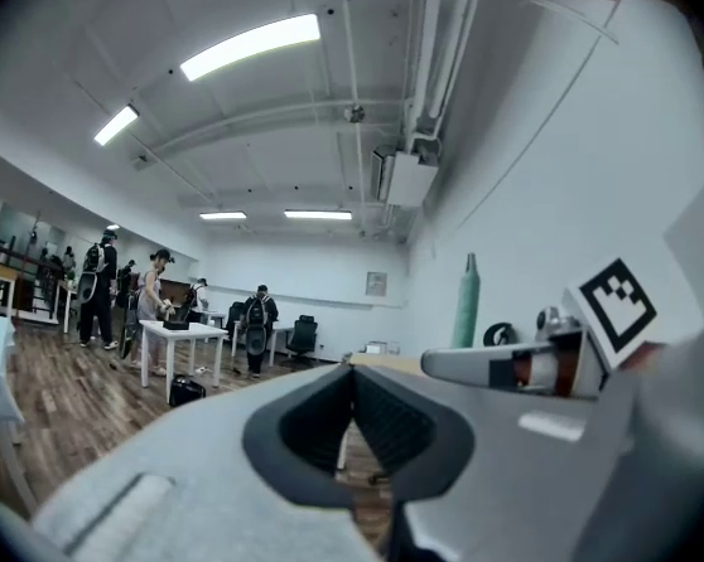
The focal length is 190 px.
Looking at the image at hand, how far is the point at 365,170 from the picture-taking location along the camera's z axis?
8.196ft

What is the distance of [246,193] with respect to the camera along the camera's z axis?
3089mm

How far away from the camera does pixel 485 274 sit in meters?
1.292

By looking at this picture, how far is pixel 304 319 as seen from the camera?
12.059 feet

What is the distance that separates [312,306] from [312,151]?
2807mm

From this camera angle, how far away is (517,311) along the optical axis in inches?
36.45

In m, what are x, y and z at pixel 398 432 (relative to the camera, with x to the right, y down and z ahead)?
(0.020, 0.066, 0.070)

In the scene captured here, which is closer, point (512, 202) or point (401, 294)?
point (512, 202)

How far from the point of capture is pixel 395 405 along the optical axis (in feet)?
0.236

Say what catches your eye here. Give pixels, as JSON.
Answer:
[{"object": "green grip", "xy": [467, 306]}]

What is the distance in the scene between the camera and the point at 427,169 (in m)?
1.916

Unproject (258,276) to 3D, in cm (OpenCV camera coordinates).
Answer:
(-208.9, -8.9, 395.5)

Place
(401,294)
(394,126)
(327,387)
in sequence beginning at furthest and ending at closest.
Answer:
(401,294), (394,126), (327,387)

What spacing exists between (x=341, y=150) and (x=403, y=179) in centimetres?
92.3

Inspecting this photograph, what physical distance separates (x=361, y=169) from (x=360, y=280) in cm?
214.8

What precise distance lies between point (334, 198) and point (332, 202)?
0.108 m

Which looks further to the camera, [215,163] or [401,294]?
[401,294]

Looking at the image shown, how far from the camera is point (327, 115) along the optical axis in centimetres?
175.9
